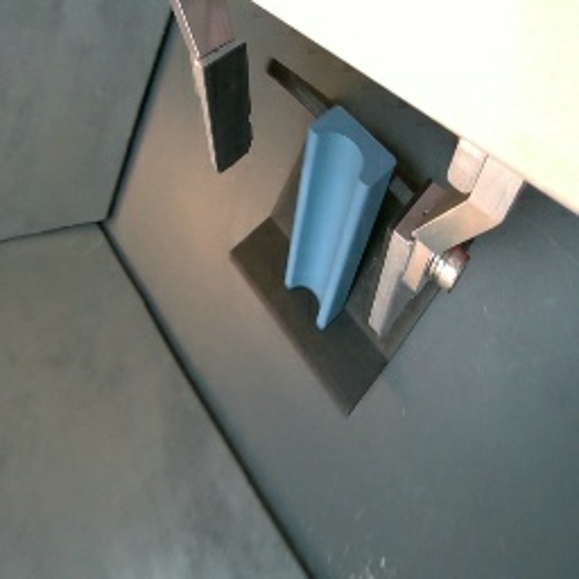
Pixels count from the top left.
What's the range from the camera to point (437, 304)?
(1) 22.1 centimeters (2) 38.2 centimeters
(1)
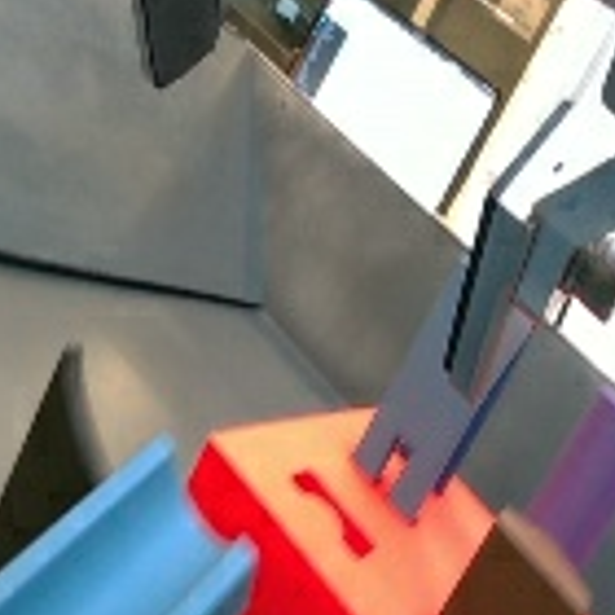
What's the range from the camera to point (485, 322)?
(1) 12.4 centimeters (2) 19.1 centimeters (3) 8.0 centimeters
(1)
